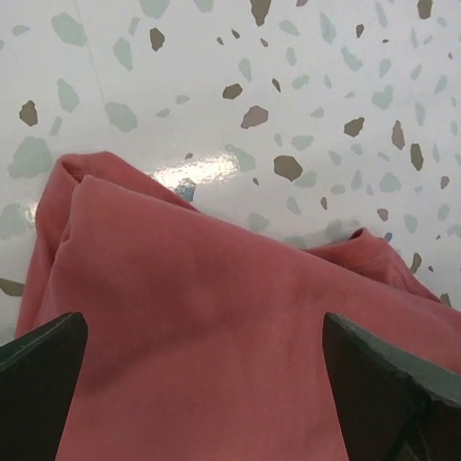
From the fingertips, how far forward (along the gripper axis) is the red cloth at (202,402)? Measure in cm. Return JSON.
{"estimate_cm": 0.9}
